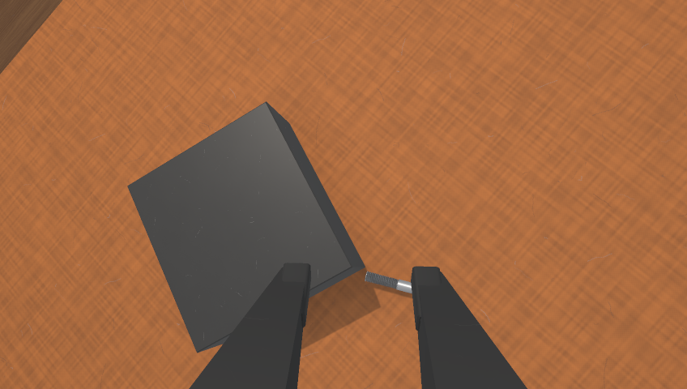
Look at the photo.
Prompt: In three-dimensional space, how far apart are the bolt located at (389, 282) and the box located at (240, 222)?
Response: approximately 11.6 cm

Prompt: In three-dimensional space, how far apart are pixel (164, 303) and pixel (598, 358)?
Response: approximately 33.0 cm

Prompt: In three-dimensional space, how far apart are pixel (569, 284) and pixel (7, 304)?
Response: approximately 47.0 cm

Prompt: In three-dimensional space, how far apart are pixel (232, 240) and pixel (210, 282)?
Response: approximately 3.3 cm

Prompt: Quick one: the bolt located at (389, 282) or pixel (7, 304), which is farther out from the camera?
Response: pixel (7, 304)

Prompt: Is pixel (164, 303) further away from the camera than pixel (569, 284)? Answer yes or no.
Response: yes

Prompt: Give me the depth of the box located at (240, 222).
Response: approximately 32.8 cm

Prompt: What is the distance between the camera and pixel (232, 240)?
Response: approximately 32.7 cm

